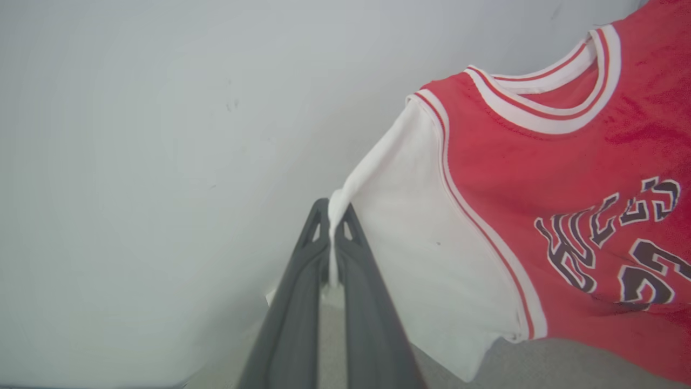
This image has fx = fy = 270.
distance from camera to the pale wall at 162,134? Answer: Roughly 0.355 meters
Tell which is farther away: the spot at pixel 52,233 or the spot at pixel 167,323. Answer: The spot at pixel 167,323
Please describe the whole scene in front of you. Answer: Two dark gripper fingers reach up from the bottom of the view and pinch the end of a white sleeve. The sleeve belongs to a red jersey-style shirt with white trim and black lettering, which fills the right side. Behind it is a plain pale wall, with a greyish surface along the bottom.
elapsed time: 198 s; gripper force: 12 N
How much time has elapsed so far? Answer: 198 seconds have elapsed.
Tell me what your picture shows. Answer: A gripper is holding the white sleeve of a red, white and black sports-style shirt in front of a pale wall.
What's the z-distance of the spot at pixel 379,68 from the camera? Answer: Roughly 0.428 meters
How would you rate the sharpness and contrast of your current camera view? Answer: Hazy, low contrast, slightly soft
